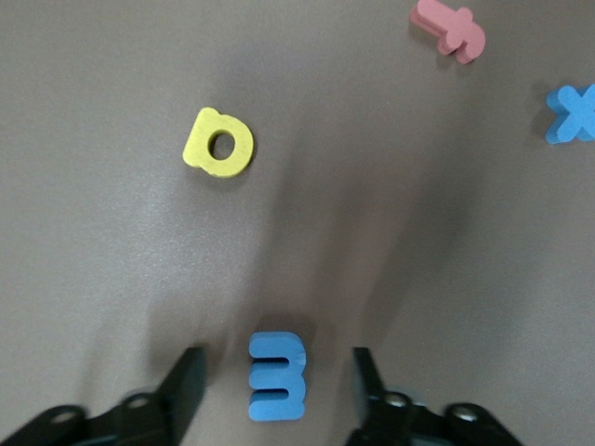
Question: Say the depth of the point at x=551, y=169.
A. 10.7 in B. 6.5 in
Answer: B

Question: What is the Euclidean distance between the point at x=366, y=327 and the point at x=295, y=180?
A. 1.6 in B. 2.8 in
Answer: B

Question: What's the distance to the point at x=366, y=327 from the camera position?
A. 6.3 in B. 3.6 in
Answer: A

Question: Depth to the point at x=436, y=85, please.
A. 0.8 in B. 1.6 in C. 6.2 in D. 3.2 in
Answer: C

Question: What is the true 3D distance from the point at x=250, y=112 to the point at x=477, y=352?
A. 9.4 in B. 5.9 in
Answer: B

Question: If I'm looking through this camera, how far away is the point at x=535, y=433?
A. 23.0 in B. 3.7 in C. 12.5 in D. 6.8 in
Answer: D

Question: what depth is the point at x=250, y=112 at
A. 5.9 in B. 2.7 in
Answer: A

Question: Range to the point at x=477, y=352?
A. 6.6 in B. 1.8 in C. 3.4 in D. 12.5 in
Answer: A

